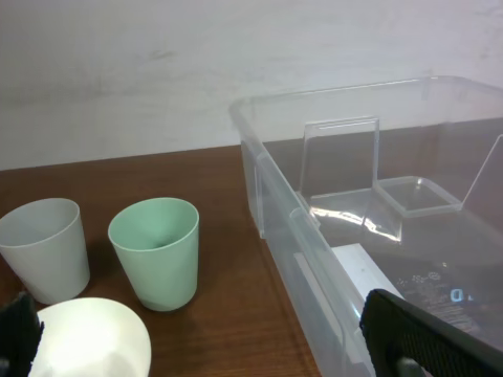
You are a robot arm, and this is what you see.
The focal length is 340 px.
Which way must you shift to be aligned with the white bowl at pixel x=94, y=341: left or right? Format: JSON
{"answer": "left"}

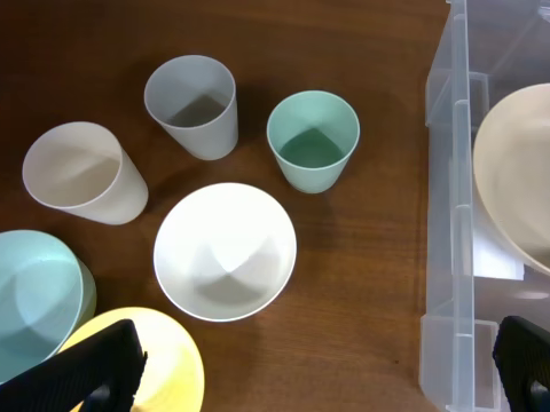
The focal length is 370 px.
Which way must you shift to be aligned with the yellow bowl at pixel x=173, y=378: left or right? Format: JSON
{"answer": "left"}

